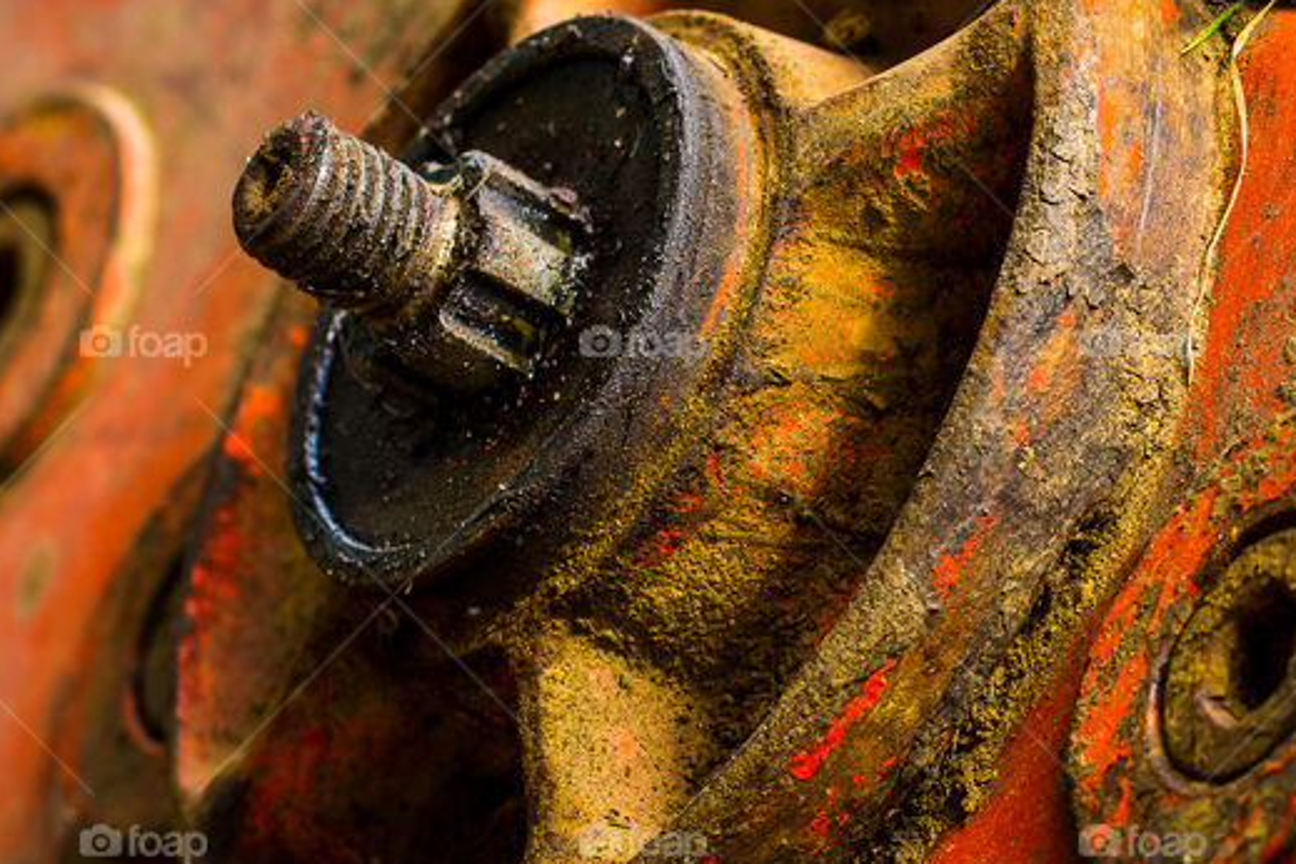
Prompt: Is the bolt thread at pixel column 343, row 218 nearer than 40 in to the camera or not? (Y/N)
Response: Y

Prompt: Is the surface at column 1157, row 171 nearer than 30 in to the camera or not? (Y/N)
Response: Y

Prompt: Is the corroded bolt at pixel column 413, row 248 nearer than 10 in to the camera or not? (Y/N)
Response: N

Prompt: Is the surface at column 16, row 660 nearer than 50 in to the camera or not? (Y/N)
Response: Y

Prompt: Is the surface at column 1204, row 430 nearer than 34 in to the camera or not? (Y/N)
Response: Y

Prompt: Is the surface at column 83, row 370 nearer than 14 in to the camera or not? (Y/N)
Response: N

